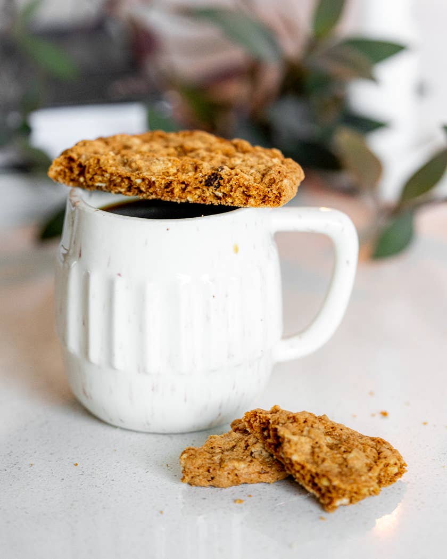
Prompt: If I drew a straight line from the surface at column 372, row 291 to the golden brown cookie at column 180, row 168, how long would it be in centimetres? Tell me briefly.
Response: Approximately 21.0 cm.

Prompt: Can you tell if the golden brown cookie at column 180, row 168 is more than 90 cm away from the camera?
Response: no

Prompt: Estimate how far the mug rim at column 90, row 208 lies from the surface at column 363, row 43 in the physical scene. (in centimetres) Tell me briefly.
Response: Looks like 25.8 cm.

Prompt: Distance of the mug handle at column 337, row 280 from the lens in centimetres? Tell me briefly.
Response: Looks like 43.0 cm.

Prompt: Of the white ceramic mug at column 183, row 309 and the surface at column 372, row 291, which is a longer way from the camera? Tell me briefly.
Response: The surface at column 372, row 291, it's more distant.

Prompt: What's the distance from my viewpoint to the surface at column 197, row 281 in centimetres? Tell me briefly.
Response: I'd say 39.9 cm.

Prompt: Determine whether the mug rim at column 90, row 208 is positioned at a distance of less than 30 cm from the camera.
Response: no

